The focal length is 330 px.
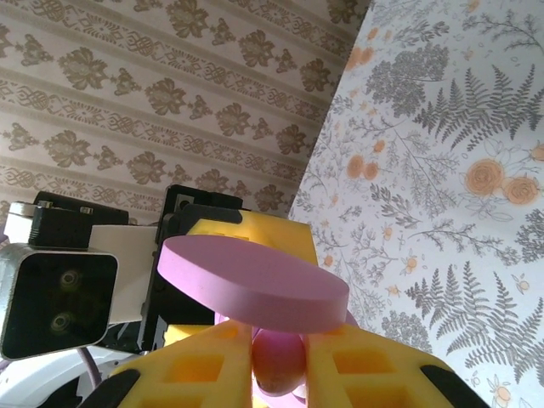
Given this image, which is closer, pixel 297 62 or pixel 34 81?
pixel 34 81

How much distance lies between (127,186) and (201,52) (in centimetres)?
29.1

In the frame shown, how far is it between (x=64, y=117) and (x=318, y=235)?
489 mm

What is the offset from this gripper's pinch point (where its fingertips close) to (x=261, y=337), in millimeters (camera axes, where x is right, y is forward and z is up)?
(-5, -7, 1)

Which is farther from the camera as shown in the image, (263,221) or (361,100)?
(361,100)

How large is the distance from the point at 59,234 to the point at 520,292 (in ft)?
1.200

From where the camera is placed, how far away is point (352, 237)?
0.520 metres

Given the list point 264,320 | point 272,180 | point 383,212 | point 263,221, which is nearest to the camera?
point 264,320

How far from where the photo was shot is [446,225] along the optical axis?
38.3 cm

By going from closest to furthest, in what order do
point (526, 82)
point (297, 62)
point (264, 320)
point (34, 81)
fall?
point (264, 320) → point (526, 82) → point (34, 81) → point (297, 62)

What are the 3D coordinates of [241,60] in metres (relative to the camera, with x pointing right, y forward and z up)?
(-0.063, 0.635, 0.275)

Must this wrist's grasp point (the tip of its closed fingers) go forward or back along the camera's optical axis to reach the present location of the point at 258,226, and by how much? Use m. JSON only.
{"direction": "forward", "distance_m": 0.037}

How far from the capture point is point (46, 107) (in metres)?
0.552

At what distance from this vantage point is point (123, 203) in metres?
0.657

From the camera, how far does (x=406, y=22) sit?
0.510m

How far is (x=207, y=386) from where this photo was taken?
0.192 ft

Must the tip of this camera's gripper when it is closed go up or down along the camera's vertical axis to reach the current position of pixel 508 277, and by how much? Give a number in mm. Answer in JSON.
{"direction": "down", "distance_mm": 35}

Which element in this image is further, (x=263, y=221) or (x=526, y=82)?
(x=526, y=82)

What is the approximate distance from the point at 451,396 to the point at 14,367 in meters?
0.428

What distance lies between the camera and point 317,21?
0.658m

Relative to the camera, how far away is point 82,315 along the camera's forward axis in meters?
0.143

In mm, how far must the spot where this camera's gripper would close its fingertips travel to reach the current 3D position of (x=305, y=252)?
48

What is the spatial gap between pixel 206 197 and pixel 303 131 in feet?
1.908

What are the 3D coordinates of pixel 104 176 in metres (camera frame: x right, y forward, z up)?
(-0.323, 0.626, 0.052)

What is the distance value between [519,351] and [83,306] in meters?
0.350

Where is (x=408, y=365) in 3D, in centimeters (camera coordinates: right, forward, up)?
(2.6, 6.3, -3.1)

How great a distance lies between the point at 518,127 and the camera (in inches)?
13.19
